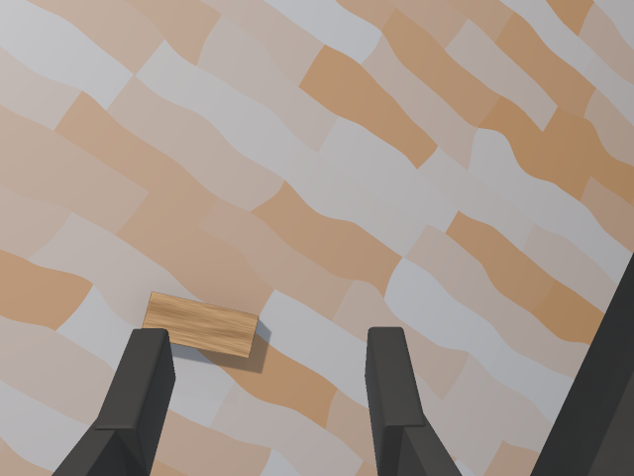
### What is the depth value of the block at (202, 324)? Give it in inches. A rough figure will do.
Roughly 14in.

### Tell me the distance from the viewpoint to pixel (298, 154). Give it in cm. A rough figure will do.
The camera is 39cm from pixel (298, 154).

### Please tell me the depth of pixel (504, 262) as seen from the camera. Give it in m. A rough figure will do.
Somewhere near 0.44m.

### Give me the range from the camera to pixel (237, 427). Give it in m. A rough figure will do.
About 0.36m from the camera.

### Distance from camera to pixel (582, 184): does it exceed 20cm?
yes

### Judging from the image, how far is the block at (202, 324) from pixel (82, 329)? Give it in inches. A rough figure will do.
My estimate is 3in.

